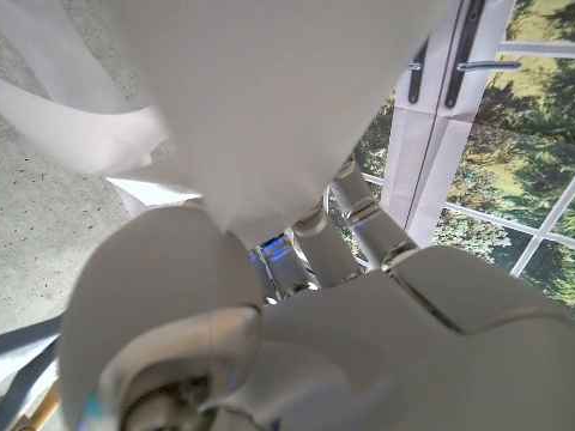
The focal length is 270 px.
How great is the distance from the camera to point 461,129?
1.233ft

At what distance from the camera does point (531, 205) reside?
1.218 ft

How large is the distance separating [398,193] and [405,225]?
0.061 metres

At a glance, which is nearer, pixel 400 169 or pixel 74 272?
pixel 400 169

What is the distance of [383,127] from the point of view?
44.1cm

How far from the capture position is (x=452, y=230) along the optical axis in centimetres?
45.4

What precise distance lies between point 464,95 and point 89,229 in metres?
0.938

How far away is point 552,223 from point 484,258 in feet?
0.314

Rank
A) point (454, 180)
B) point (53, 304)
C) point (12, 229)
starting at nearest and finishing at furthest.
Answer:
point (454, 180) → point (12, 229) → point (53, 304)

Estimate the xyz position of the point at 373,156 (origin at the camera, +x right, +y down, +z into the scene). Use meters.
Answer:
(0.146, -0.094, 0.479)

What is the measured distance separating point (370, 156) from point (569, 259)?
0.288m

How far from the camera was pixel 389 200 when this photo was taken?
1.648ft

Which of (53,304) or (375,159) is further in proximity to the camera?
(53,304)

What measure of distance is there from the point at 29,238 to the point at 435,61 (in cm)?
94.4

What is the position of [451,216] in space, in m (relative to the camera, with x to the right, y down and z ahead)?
(0.256, 0.001, 0.443)

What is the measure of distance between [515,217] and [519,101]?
0.145m

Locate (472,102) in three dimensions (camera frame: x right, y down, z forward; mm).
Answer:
(227, -129, 353)

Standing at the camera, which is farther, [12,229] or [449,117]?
[12,229]

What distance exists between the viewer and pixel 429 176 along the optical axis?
434 millimetres

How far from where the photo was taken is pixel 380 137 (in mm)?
453

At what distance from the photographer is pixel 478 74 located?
0.335m

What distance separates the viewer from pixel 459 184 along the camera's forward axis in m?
0.413

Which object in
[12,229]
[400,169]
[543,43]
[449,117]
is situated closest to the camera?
[543,43]
